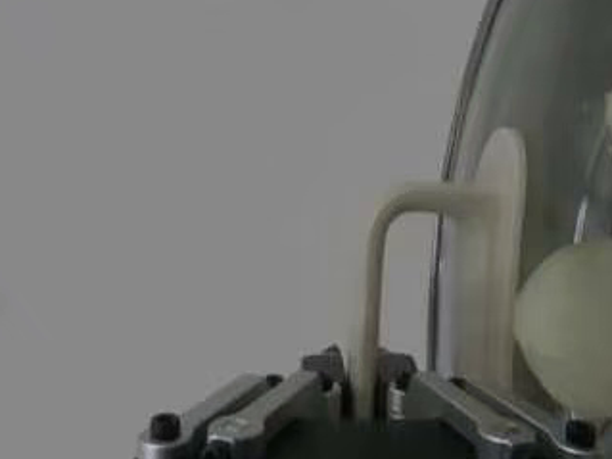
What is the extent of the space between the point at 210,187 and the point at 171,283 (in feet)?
0.26

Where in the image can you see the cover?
(467, 275)

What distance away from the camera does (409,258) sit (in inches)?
20.05

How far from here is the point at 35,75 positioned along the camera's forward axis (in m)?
0.48

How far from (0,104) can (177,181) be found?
0.14 metres

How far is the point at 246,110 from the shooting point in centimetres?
49.3

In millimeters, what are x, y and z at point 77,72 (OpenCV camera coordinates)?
(-174, -121, 484)

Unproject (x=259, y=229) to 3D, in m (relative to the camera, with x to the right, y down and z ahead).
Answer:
(-0.035, -0.001, 0.492)

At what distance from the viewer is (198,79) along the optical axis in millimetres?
491

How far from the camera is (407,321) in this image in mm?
511

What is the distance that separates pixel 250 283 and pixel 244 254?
0.074ft

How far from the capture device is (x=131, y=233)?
0.49 metres

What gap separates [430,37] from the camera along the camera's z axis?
0.49 m

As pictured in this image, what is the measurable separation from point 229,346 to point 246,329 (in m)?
0.02

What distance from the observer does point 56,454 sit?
0.48m
